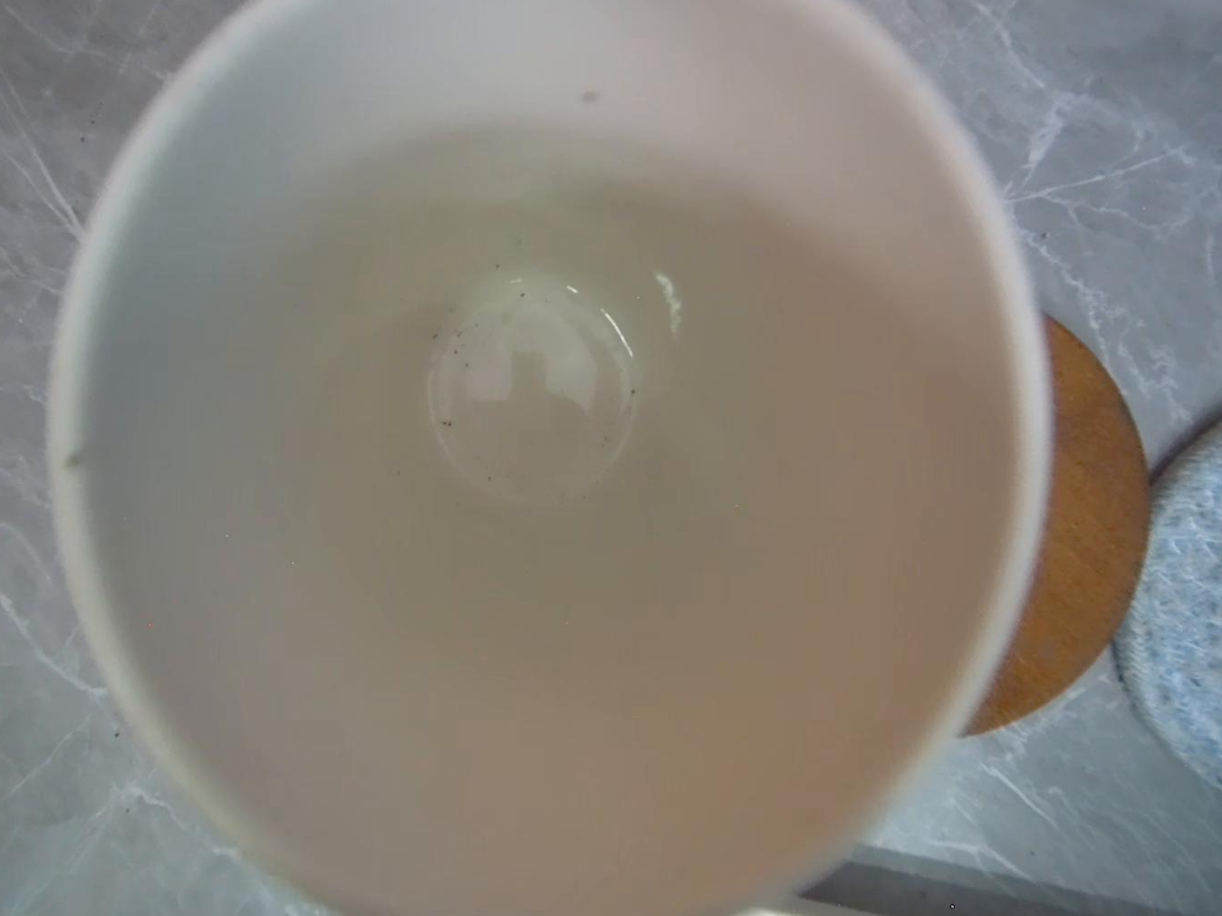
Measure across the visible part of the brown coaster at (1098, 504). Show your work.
Actual span: about 7.9 cm
Edge pixels: (1043, 705), (1107, 372)
Span in the image = sqrt((1107 - 1043)^2 + (705 - 372)^2) = 339 px
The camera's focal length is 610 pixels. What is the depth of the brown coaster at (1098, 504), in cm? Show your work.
Depth = focal length * actual span / span in the image = 610 * 7.9 / 339 = 14.2 cm
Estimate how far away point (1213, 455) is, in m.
0.154
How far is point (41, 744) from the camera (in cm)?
18.2
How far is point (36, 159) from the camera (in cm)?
17.4
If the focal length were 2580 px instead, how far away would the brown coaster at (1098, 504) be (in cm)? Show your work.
Depth = focal length * actual span / span in the image = 2580 * 7.9 / 339 = 60.1 cm
